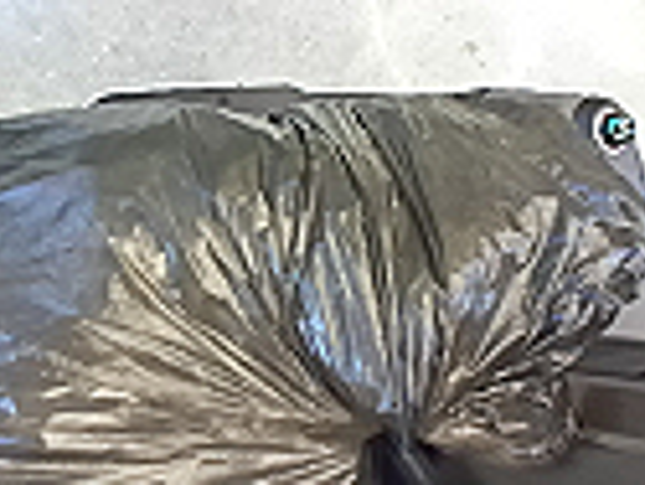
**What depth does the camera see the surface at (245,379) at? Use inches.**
around 4.8 in

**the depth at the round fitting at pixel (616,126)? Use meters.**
around 0.549 m

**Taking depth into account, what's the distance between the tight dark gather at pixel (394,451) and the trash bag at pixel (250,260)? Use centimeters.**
around 5.8 cm

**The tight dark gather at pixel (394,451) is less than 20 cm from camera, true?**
yes

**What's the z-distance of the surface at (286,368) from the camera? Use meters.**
around 0.122 m

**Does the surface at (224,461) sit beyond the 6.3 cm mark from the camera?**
yes

